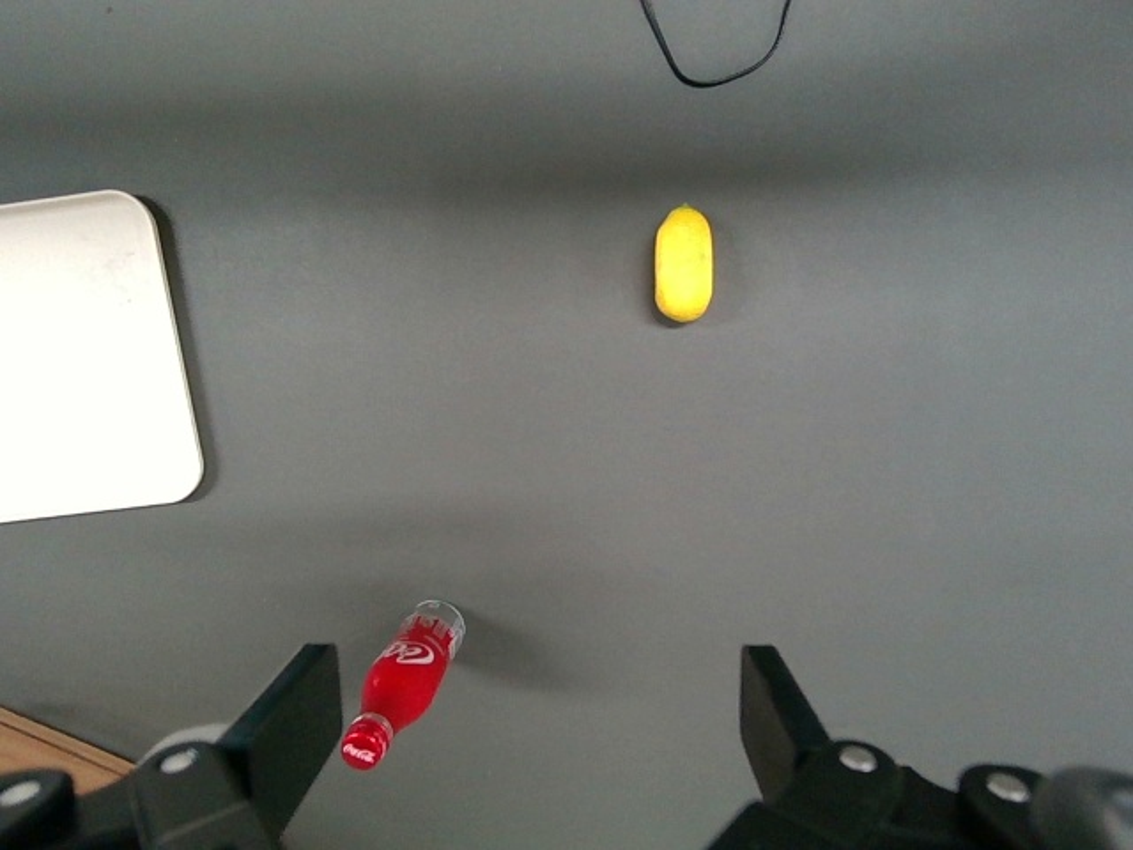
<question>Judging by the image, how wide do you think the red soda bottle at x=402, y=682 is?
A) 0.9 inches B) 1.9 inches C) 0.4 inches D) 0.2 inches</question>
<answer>B</answer>
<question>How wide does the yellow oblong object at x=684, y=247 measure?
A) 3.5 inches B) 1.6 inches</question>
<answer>B</answer>
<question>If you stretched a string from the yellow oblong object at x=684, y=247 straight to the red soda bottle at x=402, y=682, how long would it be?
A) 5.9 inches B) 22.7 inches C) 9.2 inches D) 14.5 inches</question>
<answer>D</answer>
